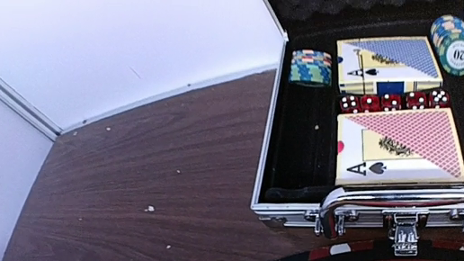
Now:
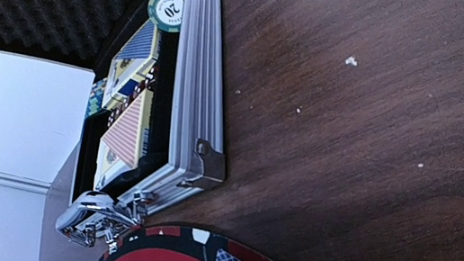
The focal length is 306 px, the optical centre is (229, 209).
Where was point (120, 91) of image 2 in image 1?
[378, 83]
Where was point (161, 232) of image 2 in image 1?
[463, 248]
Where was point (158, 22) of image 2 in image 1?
[442, 56]
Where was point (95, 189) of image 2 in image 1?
[354, 171]
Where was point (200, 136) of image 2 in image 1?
out of view
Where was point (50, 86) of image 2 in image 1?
[201, 17]
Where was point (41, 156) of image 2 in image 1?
[86, 90]
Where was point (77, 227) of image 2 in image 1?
[337, 208]
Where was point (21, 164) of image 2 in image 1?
[48, 89]
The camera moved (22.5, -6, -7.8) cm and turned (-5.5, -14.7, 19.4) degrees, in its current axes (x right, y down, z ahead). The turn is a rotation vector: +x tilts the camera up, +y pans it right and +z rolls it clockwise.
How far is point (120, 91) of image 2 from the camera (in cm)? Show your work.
In image 1: (378, 83)
Lens distortion: too large to triangulate
Depth ≈ 24.9 cm
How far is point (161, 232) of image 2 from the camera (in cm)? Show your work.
In image 1: (463, 248)
Lens distortion: too large to triangulate
Depth ≈ 19.1 cm
